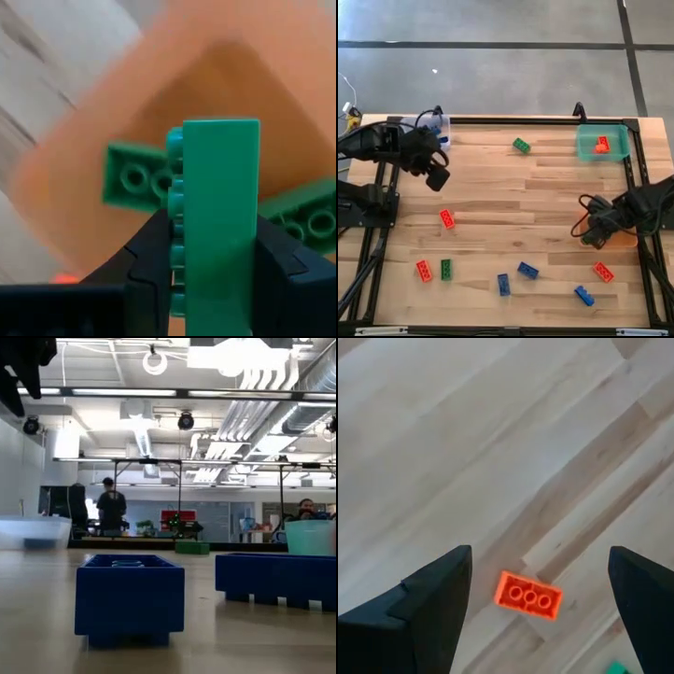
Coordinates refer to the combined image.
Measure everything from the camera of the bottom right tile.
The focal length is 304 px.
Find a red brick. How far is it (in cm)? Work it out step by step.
Location: (529, 597)
Endpoints: (497, 586), (560, 606)
Span in the image = √((560 - 497)² + (606 - 586)²) = 66 px
Real span ≈ 7.0 cm
Distance from the camera = focal length · real span / span in the image = 304 · 7.0 / 66 = 32.2 cm
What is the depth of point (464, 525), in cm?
32.1
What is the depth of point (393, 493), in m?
0.305
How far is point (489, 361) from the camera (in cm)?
32.5
